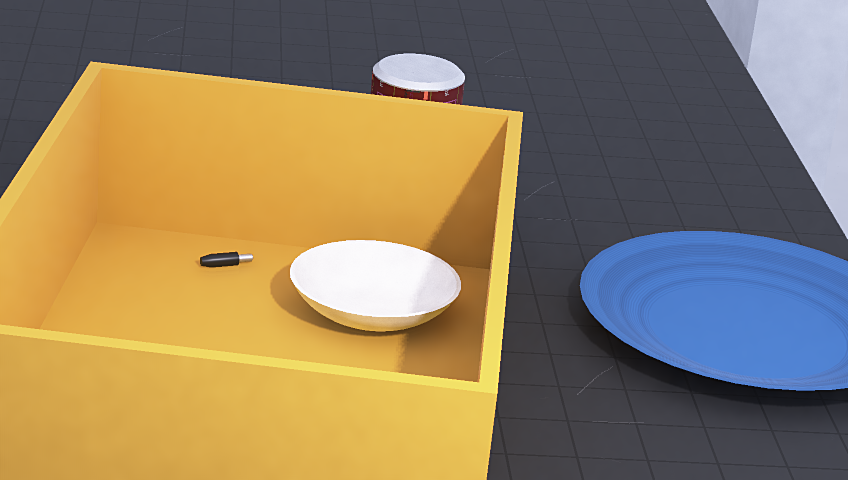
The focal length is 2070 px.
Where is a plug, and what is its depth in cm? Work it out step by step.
Location: (224, 259)
Endpoints: (200, 261), (252, 257)
Apparent size = sqrt((252 - 200)**2 + (261 - 257)**2) = 52 px
True size ~ 3.6 cm
Depth = focal length * true size / apparent size = 2070 * 3.6 / 52 = 143.3 cm
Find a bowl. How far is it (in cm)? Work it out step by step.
Location: (375, 284)
Endpoints: (295, 285), (460, 285)
Apparent size = 460 - 295 = 165 px
True size ~ 10.9 cm
Depth = focal length * true size / apparent size = 2070 * 10.9 / 165 = 136.7 cm
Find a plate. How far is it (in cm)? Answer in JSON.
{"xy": [727, 306], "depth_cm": 143.9}
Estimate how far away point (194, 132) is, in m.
1.43
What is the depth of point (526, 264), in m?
1.48
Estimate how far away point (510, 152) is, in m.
1.35
